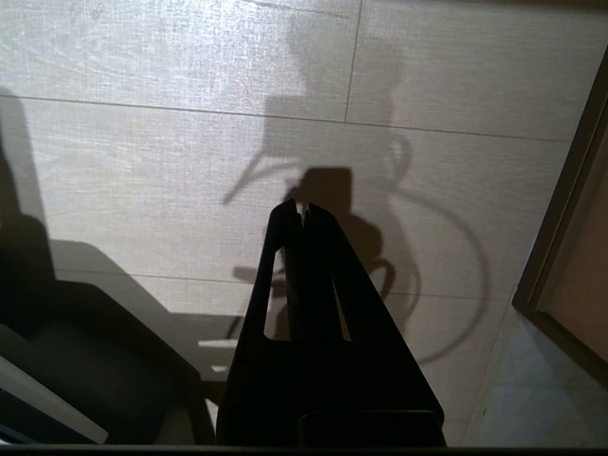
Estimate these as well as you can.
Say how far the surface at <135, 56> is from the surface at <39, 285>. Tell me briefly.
29.6 centimeters or so.
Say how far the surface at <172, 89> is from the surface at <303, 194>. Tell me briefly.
17.5 centimeters or so.
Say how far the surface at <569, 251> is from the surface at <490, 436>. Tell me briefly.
31.6 centimeters or so.
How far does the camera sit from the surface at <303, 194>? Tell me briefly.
Maybe 45.8 centimeters.
